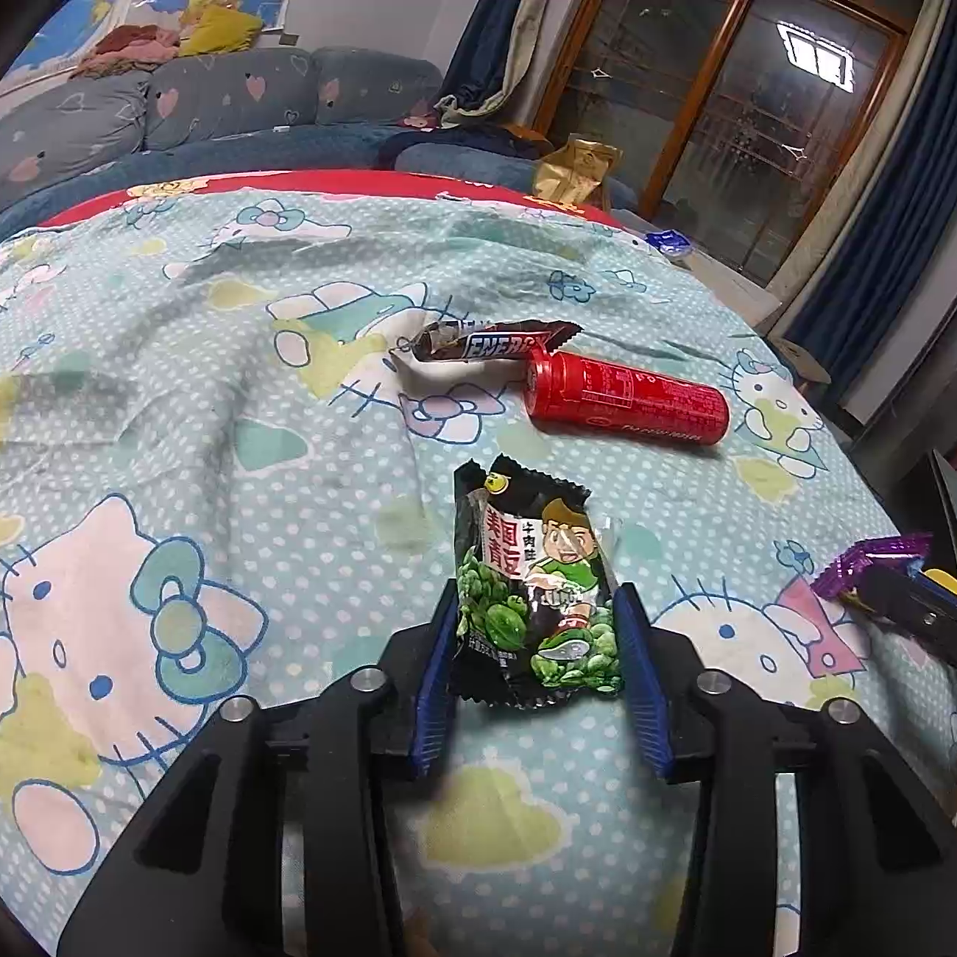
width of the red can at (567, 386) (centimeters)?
Best guess: 2.7cm.
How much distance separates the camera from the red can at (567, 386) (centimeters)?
17.5cm or so.
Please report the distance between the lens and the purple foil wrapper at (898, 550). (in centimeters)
About 15.2cm from the camera.
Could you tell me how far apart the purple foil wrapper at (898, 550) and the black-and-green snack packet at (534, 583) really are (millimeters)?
163mm or so.
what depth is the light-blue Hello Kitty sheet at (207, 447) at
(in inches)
4.3in, roughly.
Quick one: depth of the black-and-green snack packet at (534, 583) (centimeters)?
Estimated at 11.9cm.
